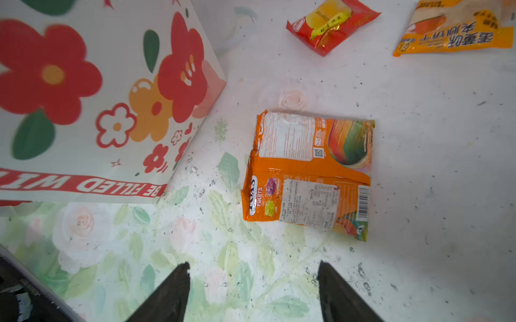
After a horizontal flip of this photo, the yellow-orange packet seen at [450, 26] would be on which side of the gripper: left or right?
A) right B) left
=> B
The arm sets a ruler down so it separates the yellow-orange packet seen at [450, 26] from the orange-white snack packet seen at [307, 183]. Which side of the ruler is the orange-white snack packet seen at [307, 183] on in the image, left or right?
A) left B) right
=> A
